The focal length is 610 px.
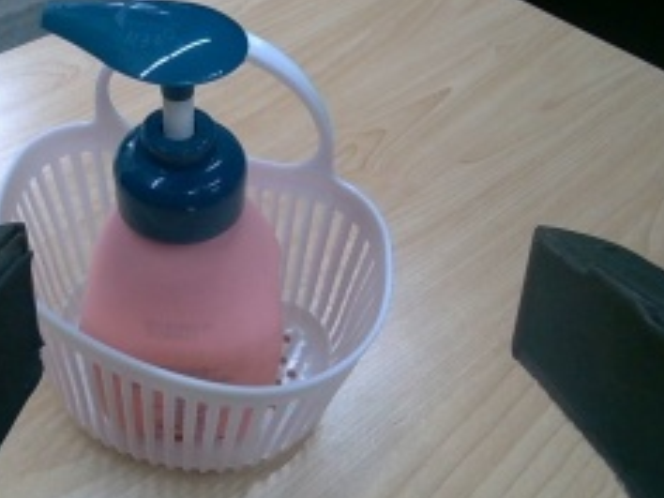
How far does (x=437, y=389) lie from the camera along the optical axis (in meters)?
0.29

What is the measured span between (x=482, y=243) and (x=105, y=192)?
0.672 ft

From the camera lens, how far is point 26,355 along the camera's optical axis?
3.50 inches

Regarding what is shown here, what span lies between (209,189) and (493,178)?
0.849 feet

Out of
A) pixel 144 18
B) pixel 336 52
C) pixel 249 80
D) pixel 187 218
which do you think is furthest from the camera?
pixel 336 52

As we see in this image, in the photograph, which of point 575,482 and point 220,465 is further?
point 575,482

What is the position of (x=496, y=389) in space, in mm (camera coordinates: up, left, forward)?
(-65, -74, 291)

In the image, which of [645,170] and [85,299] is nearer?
[85,299]

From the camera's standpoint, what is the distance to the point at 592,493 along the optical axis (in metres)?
0.27

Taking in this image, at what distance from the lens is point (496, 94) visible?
442 mm

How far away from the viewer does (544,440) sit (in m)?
0.28

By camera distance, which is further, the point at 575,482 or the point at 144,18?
the point at 575,482

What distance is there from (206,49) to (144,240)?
0.06m

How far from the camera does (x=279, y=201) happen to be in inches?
9.22

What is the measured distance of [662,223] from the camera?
38.4 cm

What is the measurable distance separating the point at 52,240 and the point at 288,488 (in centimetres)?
14.0

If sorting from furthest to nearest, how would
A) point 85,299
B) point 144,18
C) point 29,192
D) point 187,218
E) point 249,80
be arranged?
1. point 249,80
2. point 29,192
3. point 85,299
4. point 187,218
5. point 144,18

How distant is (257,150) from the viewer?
0.37 metres

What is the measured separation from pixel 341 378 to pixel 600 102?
35.0 cm

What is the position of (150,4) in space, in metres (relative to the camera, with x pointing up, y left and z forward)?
(0.057, 0.042, 0.138)

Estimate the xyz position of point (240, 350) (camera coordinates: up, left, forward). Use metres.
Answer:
(-0.032, 0.029, 0.188)

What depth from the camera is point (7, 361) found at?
8.2cm

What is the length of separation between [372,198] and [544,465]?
163 millimetres
